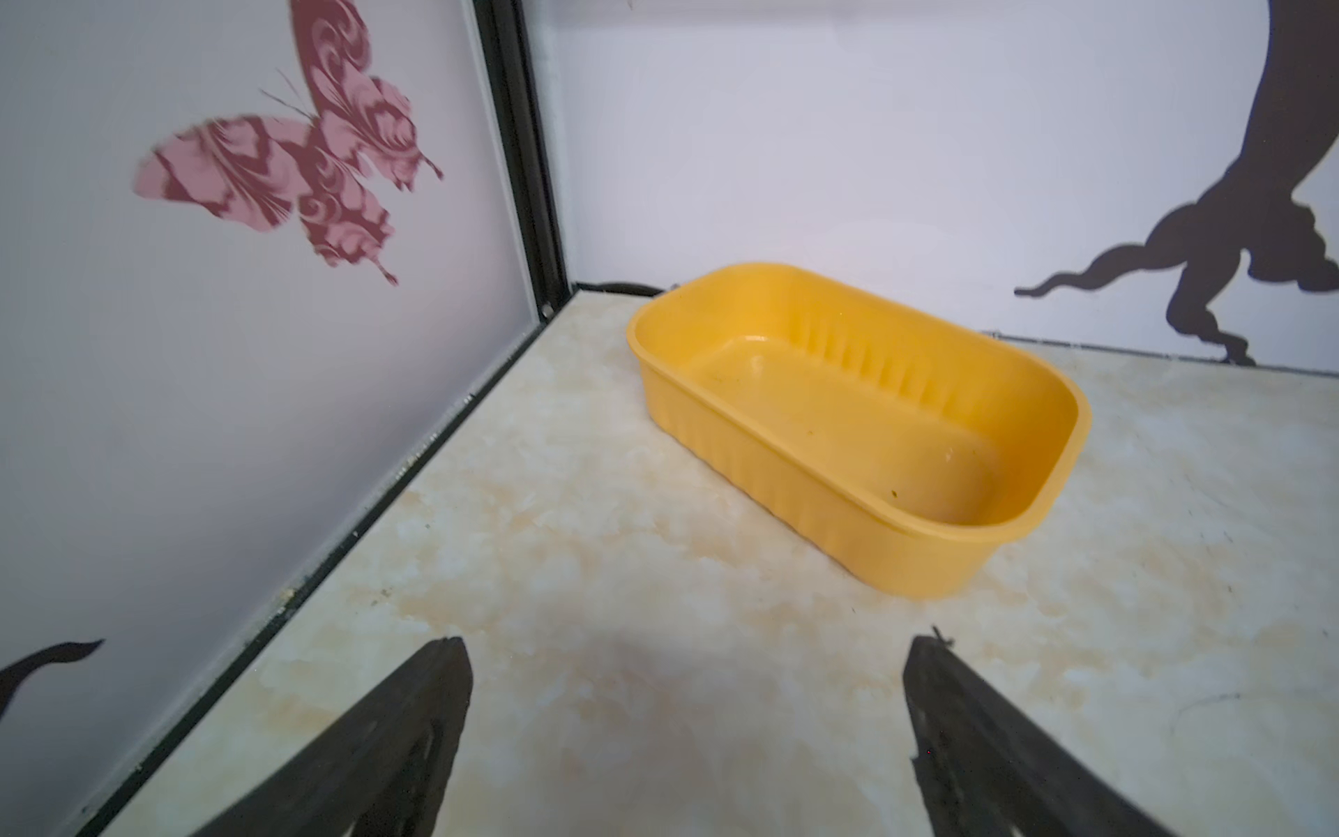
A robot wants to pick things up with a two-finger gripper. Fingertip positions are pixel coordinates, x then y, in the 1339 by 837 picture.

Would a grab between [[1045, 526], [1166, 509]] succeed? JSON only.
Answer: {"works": false, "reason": "finger_hits_object"}

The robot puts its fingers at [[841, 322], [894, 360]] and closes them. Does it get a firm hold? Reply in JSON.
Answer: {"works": false, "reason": "finger_hits_object"}

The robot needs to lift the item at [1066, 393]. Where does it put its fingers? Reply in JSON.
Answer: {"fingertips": [[980, 451], [1115, 510]]}

